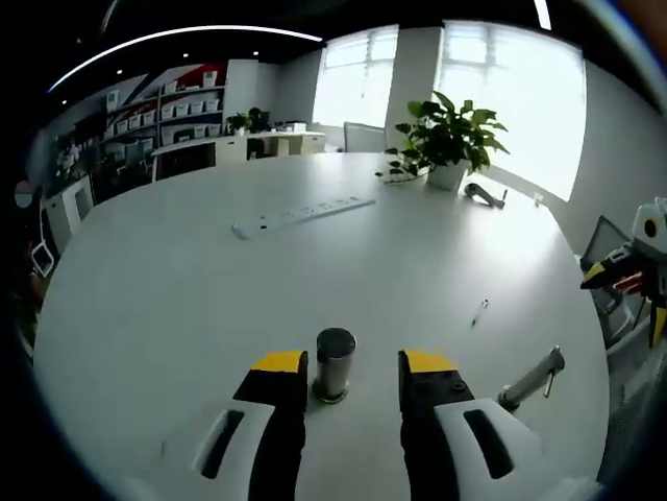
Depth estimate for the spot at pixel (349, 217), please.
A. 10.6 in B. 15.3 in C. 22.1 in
B. 15.3 in
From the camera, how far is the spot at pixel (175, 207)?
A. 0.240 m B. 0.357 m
B. 0.357 m
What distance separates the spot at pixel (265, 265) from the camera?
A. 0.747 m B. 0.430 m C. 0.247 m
C. 0.247 m
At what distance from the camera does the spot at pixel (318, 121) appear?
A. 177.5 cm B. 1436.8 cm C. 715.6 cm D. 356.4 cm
D. 356.4 cm
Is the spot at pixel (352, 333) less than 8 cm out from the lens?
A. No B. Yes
A. No
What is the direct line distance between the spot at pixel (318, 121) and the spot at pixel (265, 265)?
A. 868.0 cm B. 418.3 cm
B. 418.3 cm
